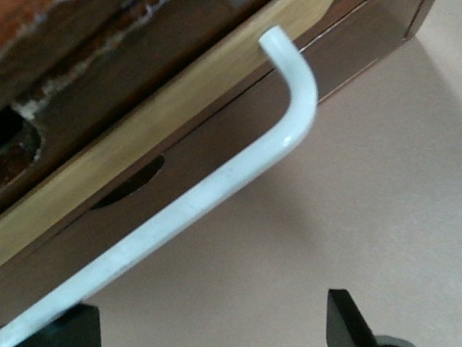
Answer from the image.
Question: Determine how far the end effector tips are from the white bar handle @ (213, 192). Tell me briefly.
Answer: Measured from the fingertips, the white bar handle @ (213, 192) is 74 mm away.

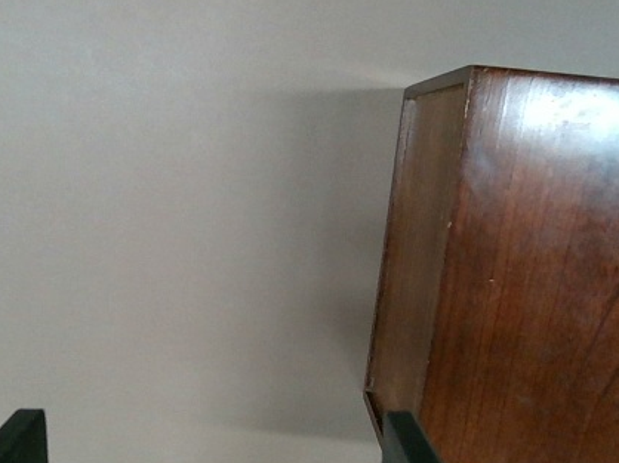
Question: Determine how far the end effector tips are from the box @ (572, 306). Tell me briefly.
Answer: Measured from the fingertips, the box @ (572, 306) is 352 mm away.

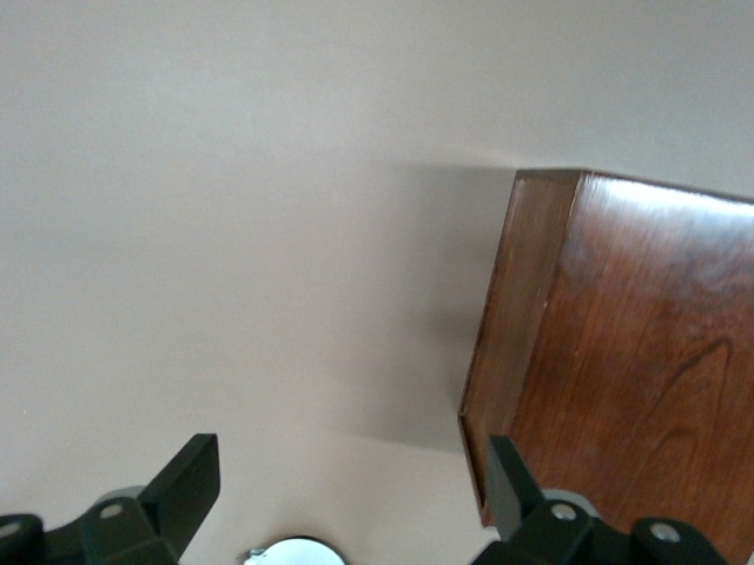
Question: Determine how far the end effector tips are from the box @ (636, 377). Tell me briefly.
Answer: Measured from the fingertips, the box @ (636, 377) is 329 mm away.

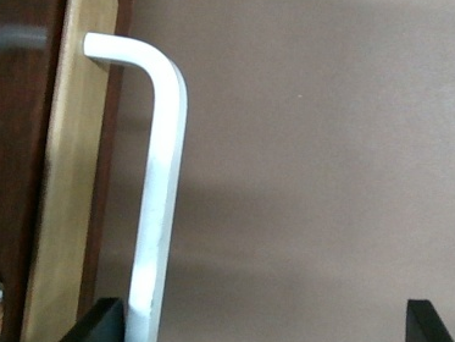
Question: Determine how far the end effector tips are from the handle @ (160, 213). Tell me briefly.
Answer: Measured from the fingertips, the handle @ (160, 213) is 57 mm away.

